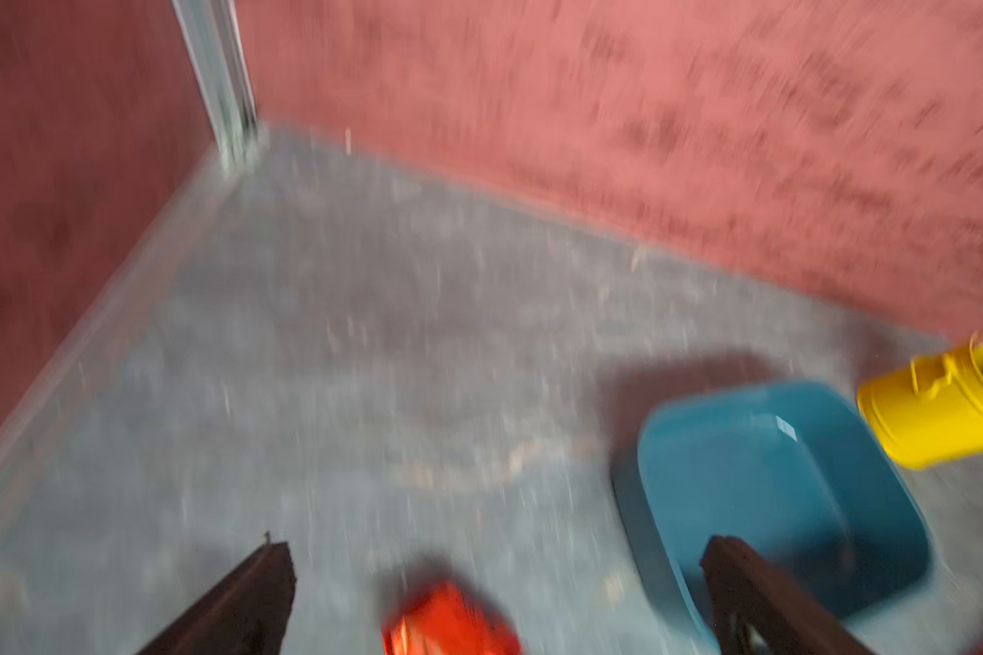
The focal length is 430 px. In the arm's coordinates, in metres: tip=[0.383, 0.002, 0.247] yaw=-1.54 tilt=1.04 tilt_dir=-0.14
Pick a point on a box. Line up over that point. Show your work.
Box: at (774, 495)
Spot straight below the gripper: (405, 587)
Gap right in the image ~ 0.324 m
Gap up in the image ~ 0.067 m
Image right, in the arm's axes = (cos(yaw), sin(yaw)) = (cos(-1.54), sin(-1.54)) = (0.031, -1.000)
Image up, in the arm's axes = (-sin(yaw), cos(yaw)) = (1.000, 0.031)
Move = gap right * image right + gap up * image up = 0.324 * (0.031, -1.000) + 0.067 * (1.000, 0.031) = (0.077, -0.322) m
Goal = tip + move = (0.383, 0.002) + (0.077, -0.322) = (0.460, -0.320) m
Length of the move = sqrt(0.077**2 + (-0.322)**2) = 0.331 m
Lined up before the move (within 0.02 m)? 0.331 >= 0.02, so no
